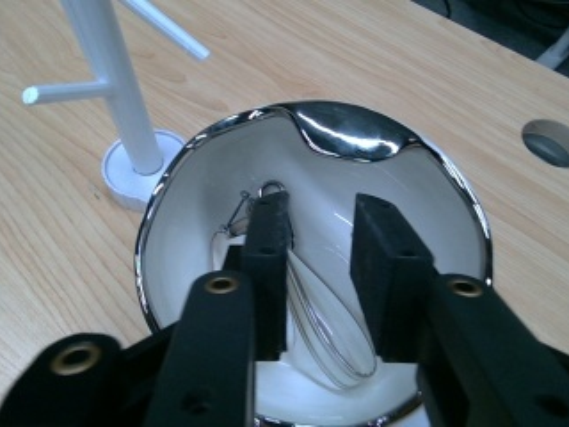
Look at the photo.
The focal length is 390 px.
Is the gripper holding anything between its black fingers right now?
It doesn't appear to be.
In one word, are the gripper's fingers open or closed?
Open
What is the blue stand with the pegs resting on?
The stand is white, on a wooden table.
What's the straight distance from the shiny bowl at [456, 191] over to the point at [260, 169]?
3.6 inches
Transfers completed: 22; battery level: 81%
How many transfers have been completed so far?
So far, 22 transfers have been completed.
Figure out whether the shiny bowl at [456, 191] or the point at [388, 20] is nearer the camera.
the shiny bowl at [456, 191]
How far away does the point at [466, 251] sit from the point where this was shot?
5.7 inches
